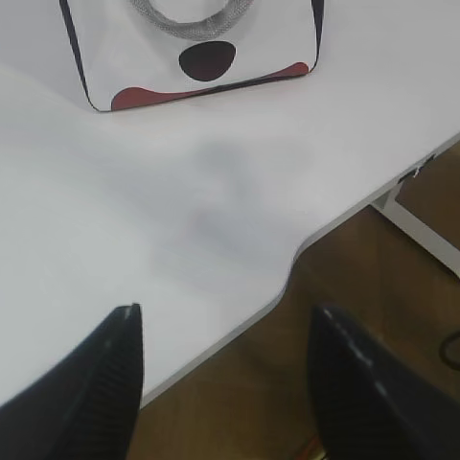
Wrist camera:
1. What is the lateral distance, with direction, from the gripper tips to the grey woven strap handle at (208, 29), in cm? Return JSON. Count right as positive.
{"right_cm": -1}
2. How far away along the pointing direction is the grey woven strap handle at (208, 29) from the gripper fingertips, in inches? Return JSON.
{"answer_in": 12}
